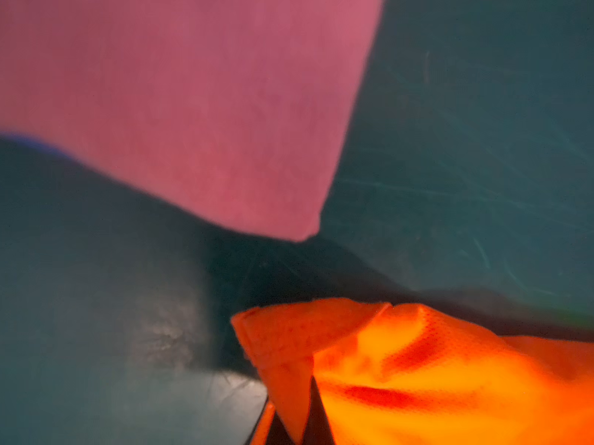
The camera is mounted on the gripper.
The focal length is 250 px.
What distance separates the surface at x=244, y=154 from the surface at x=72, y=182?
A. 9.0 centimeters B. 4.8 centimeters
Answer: B. 4.8 centimeters
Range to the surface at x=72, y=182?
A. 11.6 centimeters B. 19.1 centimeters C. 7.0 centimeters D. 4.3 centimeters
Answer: C. 7.0 centimeters
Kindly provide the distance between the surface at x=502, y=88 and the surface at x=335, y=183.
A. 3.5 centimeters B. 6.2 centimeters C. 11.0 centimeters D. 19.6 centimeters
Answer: B. 6.2 centimeters
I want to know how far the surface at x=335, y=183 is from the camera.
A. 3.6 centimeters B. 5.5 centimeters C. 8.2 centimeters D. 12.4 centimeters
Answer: C. 8.2 centimeters
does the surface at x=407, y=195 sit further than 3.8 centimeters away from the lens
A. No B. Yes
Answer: B. Yes
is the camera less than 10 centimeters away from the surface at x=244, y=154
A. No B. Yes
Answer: B. Yes
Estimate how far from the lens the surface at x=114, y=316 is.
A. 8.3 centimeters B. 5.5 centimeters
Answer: A. 8.3 centimeters
